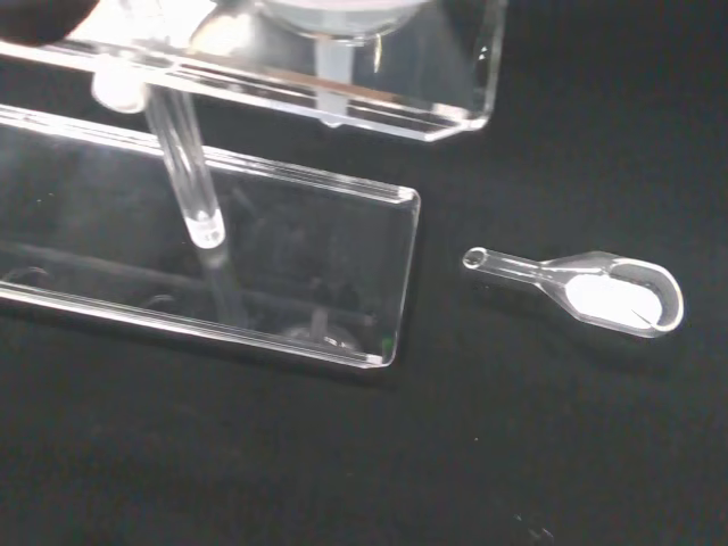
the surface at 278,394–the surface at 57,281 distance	12cm
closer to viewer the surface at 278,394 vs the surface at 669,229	The surface at 278,394
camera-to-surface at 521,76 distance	40cm
